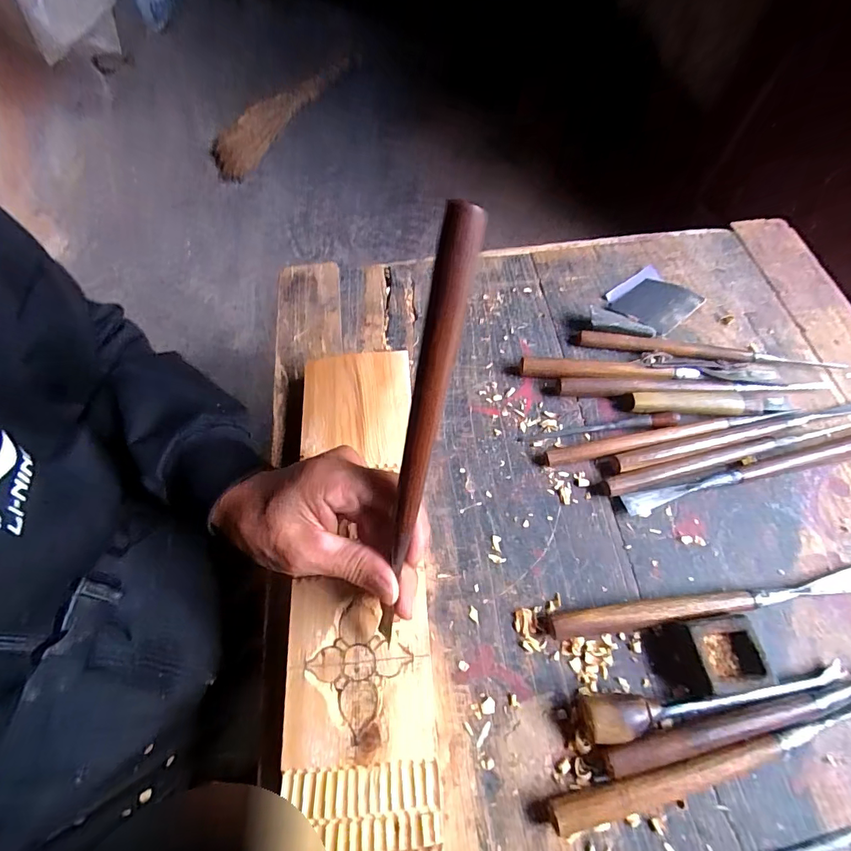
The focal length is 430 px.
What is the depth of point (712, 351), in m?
0.430
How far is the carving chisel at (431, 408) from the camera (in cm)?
22.8
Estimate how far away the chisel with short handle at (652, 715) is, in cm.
29.2
